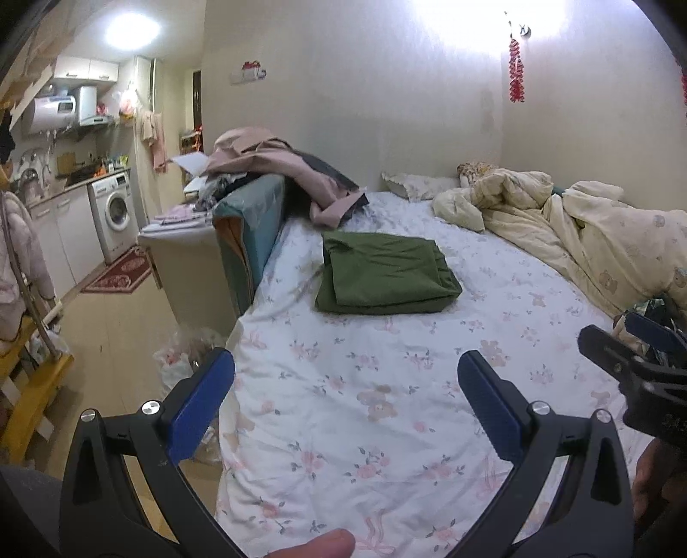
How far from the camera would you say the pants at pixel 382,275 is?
I'd say 552mm.
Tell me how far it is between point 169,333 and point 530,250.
It comes to 1651mm.
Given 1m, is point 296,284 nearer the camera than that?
yes
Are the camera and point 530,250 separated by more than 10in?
yes
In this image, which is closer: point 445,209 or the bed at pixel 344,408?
The bed at pixel 344,408 is closer.
